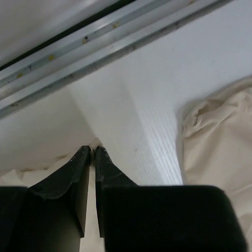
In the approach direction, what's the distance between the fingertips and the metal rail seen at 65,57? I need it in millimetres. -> 122
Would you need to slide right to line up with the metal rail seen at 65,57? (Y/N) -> N
